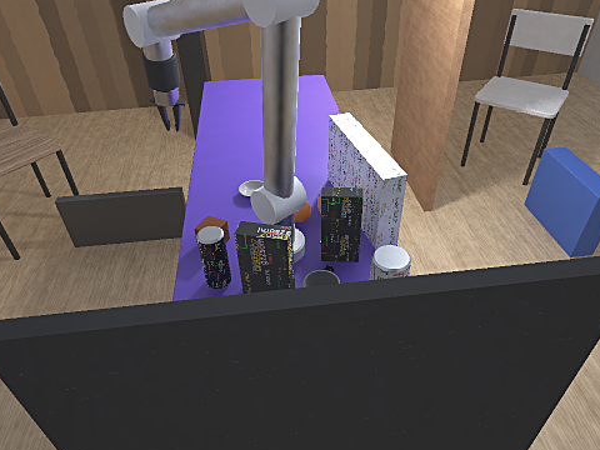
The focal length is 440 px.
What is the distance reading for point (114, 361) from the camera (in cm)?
35.3

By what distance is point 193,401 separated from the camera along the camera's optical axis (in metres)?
0.403

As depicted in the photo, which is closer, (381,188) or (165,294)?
(381,188)

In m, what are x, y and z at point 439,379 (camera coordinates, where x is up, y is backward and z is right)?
(-0.151, -0.430, 0.136)

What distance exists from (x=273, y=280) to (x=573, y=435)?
50.44 inches

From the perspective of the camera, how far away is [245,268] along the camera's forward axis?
0.847 m

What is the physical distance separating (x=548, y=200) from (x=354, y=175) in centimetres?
164.5

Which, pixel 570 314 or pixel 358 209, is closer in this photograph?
pixel 570 314

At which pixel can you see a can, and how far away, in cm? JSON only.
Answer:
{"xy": [214, 256], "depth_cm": 86.6}

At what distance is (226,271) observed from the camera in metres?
0.909

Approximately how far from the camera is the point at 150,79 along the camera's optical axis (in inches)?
39.29

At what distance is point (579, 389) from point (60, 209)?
2305 millimetres

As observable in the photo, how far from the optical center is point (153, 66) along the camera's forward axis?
3.177 ft

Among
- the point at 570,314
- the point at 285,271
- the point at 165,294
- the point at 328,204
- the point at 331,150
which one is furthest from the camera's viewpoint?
the point at 165,294

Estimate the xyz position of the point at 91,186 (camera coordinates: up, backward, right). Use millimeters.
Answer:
(232, -2688, -1261)

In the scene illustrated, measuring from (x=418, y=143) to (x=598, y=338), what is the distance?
2.091 metres

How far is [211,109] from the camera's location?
1.623 m

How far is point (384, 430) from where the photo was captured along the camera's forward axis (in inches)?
19.03

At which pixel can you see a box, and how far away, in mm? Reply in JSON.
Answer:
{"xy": [265, 256], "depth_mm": 816}
